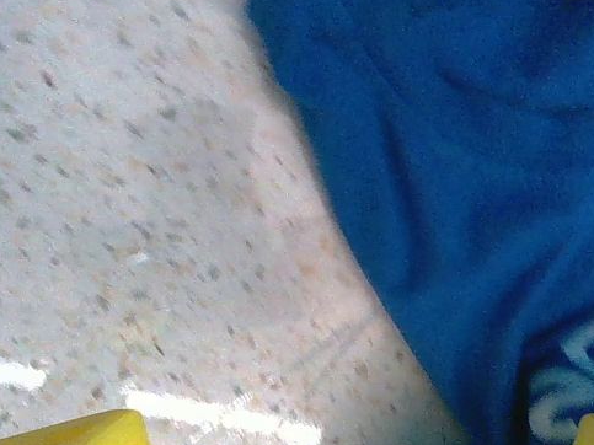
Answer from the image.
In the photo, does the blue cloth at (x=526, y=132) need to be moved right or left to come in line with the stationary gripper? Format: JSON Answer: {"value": "left"}
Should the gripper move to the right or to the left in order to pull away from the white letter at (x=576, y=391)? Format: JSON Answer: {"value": "left"}
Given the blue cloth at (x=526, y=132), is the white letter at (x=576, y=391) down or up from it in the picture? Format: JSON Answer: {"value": "down"}
